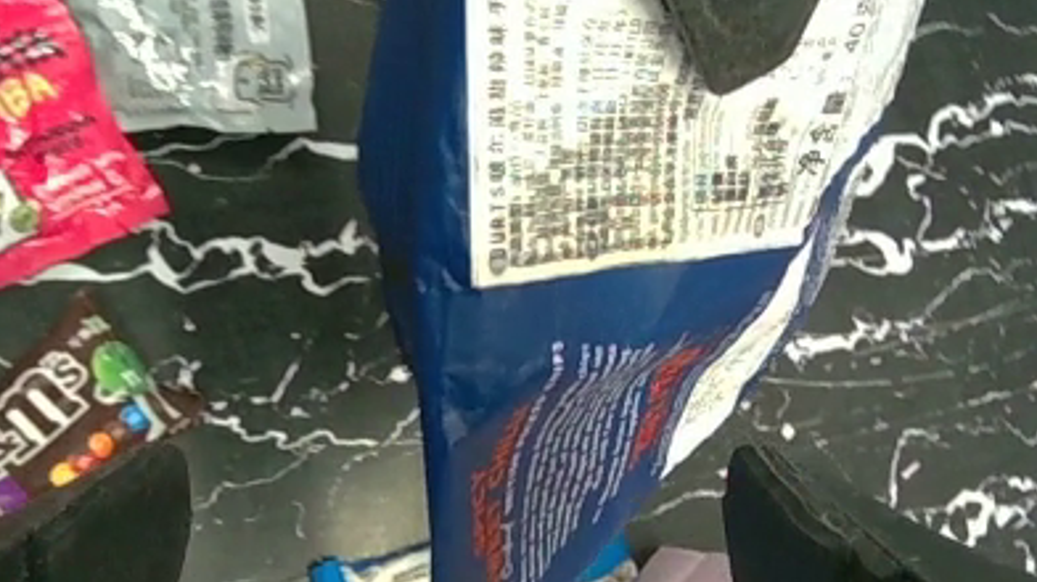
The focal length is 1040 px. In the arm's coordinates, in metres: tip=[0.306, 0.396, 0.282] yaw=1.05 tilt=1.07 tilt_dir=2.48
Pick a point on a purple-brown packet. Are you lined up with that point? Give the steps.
Purple-brown packet: at (80, 400)
Where the gripper would land if lowered straight down: (453, 461)
Offset right in the image ≈ -0.079 m
Offset up in the image ≈ 0.033 m
Image right, in the arm's axes = (cos(yaw), sin(yaw)) = (cos(1.05), sin(1.05)) = (0.498, 0.867)
Image up, in the arm's axes = (-sin(yaw), cos(yaw)) = (-0.867, 0.498)
Move = offset right * image right + offset up * image up = -0.079 * (0.498, 0.867) + 0.033 * (-0.867, 0.498) = (-0.068, -0.052) m
Goal = tip + move = (0.306, 0.396) + (-0.068, -0.052) = (0.238, 0.344) m
Length of the move = sqrt((-0.068)^2 + (-0.052)^2) = 0.086 m
Lined up (within 0.02 m)? 0.086 >= 0.02, so no
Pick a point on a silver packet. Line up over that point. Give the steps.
Silver packet: at (191, 22)
Where the gripper would land if lowered straight down: (453, 461)
Offset right in the image ≈ -0.049 m
Offset up in the image ≈ 0.172 m
Image right, in the arm's axes = (cos(yaw), sin(yaw)) = (cos(1.05), sin(1.05)) = (0.498, 0.867)
Image up, in the arm's axes = (-sin(yaw), cos(yaw)) = (-0.867, 0.498)
Move = offset right * image right + offset up * image up = -0.049 * (0.498, 0.867) + 0.172 * (-0.867, 0.498) = (-0.174, 0.043) m
Goal = tip + move = (0.306, 0.396) + (-0.174, 0.043) = (0.132, 0.439) m
Length of the move = sqrt((-0.174)^2 + 0.043^2) = 0.179 m
Lined up before the move (within 0.02 m)? 0.179 >= 0.02, so no
